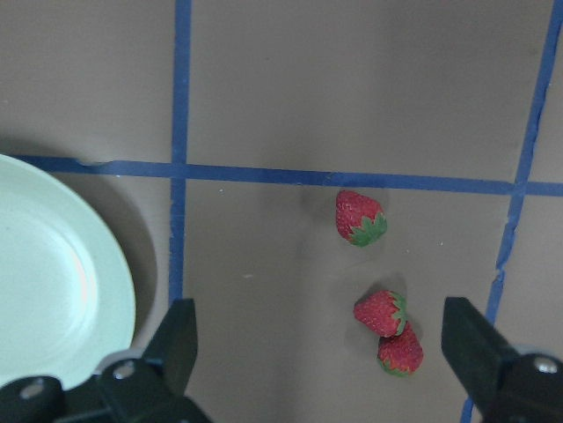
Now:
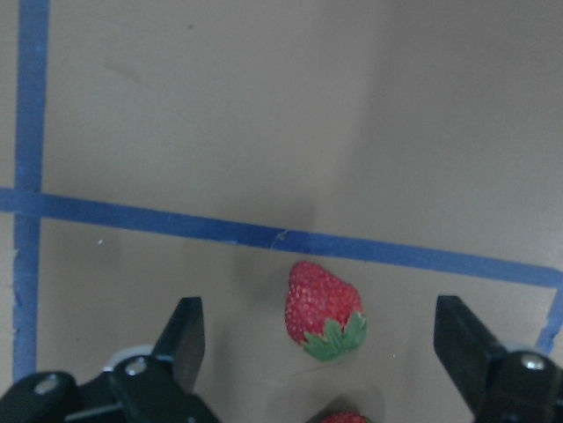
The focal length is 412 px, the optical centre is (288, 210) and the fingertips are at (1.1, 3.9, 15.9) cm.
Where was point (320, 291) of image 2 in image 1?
[356, 203]
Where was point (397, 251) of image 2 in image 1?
[401, 179]
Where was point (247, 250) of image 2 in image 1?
[308, 187]
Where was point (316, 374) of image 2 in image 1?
[359, 266]
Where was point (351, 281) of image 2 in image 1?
[374, 201]
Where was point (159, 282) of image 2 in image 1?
[257, 213]
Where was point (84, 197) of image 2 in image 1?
[211, 164]
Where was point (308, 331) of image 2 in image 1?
[352, 226]
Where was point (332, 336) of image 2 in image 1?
[366, 227]
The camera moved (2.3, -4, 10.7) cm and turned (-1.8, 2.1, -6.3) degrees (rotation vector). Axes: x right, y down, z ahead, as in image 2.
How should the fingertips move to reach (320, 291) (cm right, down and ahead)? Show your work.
Same point in image 1: (356, 203)
Lens distortion: small
Corrected for the turn = (356, 203) rotated by (1.8, -2.1, 6.3) degrees = (342, 197)
Disparity in y = 197 − 291 = -94 px
Pixels from centre = 197 − 210 = -13 px
Depth = (focal length × move down − pixels from centre × move ahead) / disparity = (412 × (-4) − (-13) × 10.7) / (-94) = (-1648 − (-139.1)) / (-94) = -1508.9 / (-94) = 16.1 cm
Right of the camera = (x − centre x) × depth / focal length = (320 − 288) × 16.1 / 412 = 1.3 cm
Down from the camera = (y − centre y) × depth / focal length = (291 − 210) × 16.1 / 412 = 3.2 cm
From the fingertips = (right, down, depth) − fingertips = (1.3, 3.2, 16.1) − (1.1, 3.9, 15.9) = (0.2, -0.7, 0.2) cm
Would the fingertips close on that exact spot? yes
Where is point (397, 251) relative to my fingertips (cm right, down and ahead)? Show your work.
Same point in image 1: (401, 179)
Lens distortion: small
Corrected for the turn = (401, 179) rotated by (1.8, -2.1, 6.3) degrees = (389, 178)
Disparity in y = 178 − 251 = -73 px
Pixels from centre = 178 − 210 = -32 px
Depth = (focal length × move down − pixels from centre × move ahead) / disparity = (412 × (-4) − (-32) × 10.7) / (-73) = (-1648 − (-342.4)) / (-73) = -1305.6 / (-73) = 17.9 cm
Right of the camera = (x − centre x) × depth / focal length = (397 − 288) × 17.9 / 412 = 4.7 cm
Down from the camera = (y − centre y) × depth / focal length = (251 − 210) × 17.9 / 412 = 1.8 cm
From the fingertips = (right, down, depth) − fingertips = (4.7, 1.8, 17.9) − (1.1, 3.9, 15.9) = (3.6, -2.1, 2.0) cm
Would the fingertips close on that exact spot? no
